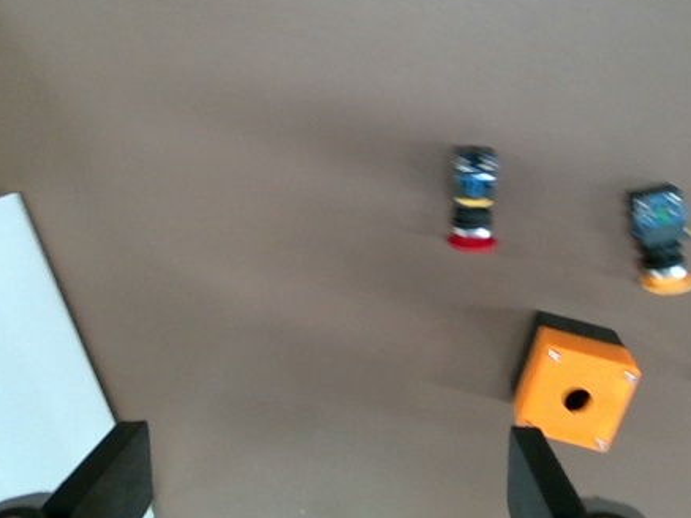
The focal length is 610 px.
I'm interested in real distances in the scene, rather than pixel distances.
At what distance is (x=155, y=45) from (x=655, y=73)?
382mm

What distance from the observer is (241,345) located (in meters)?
0.568

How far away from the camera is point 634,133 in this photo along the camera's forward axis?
0.449 metres

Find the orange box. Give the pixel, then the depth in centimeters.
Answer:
(574,382), 46.7 centimeters

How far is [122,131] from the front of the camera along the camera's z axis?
0.508 m

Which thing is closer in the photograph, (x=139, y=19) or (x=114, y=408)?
(x=139, y=19)

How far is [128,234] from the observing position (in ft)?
1.780

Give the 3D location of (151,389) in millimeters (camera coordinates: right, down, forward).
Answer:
(-185, 124, 601)

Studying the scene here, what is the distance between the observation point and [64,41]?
48.7 centimetres

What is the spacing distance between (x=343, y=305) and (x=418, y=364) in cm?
8.5

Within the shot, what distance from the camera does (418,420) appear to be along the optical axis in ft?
1.873

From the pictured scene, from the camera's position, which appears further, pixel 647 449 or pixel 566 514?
pixel 647 449

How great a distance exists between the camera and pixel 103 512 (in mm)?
130

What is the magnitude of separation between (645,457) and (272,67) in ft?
1.551

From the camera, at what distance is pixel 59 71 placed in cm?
49.7

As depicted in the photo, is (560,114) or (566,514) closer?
(566,514)

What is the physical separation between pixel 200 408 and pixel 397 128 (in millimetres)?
329

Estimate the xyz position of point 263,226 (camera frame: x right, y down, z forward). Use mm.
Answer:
(-69, -28, 522)
